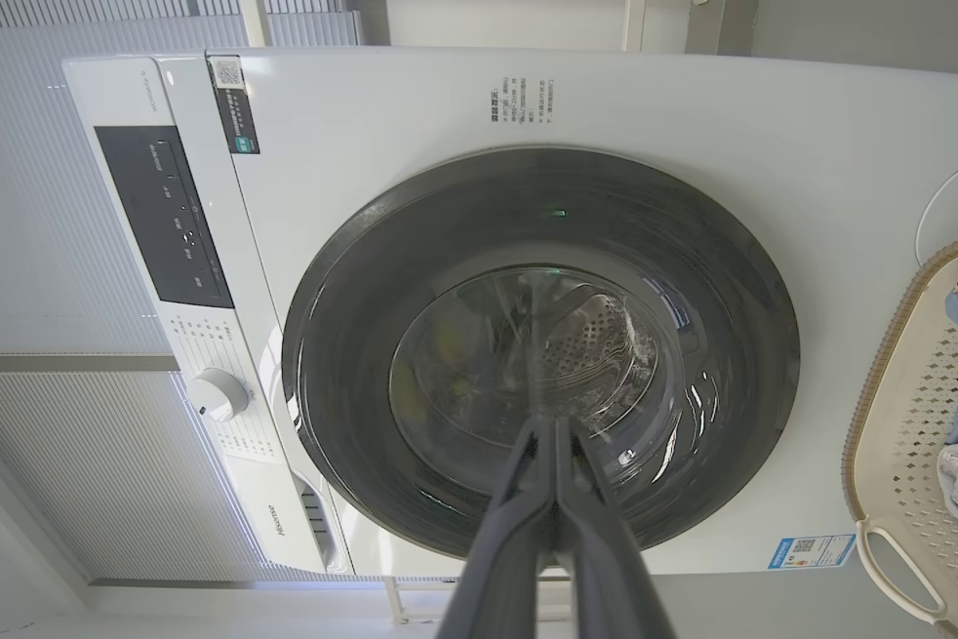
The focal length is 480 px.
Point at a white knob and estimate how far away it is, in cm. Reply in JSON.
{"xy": [217, 393], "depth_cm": 44.7}
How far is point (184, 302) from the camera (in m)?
0.41
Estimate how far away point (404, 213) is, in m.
0.33
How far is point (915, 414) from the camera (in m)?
0.45
